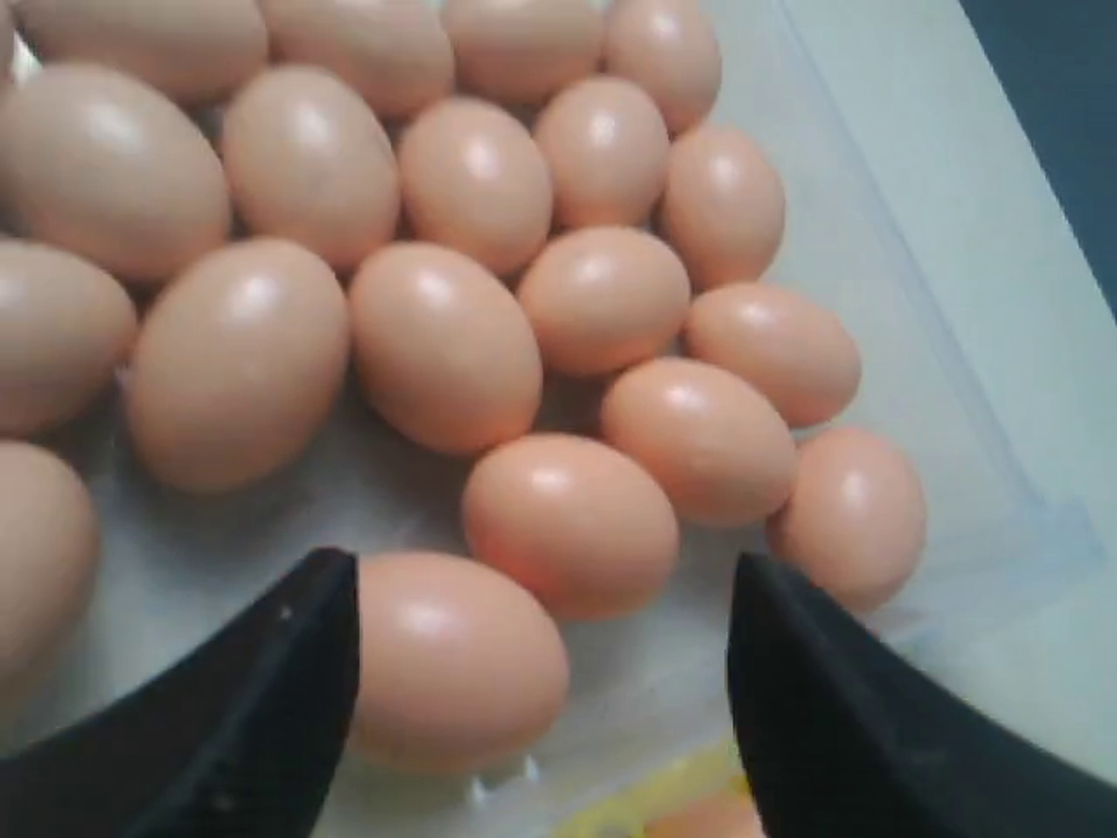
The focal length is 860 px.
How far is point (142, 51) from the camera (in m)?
0.203
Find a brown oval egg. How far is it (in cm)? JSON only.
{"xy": [603, 295], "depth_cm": 22.8}
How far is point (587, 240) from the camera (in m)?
0.241
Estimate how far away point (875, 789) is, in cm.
7.5
